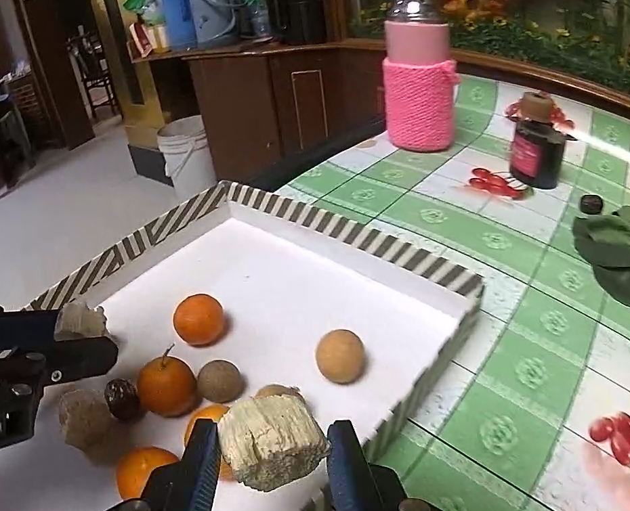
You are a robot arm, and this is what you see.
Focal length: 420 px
Q: The point at (137, 215) — depth?
A: 1.96 m
Q: By what amount is the point at (44, 158) deeper than the point at (150, 369)?
A: 2.96 m
Q: What distance separates the point at (227, 238) from the camera?
A: 0.33 m
Q: Tell which is farther away: the point at (150, 118) or the point at (187, 420).
A: the point at (150, 118)
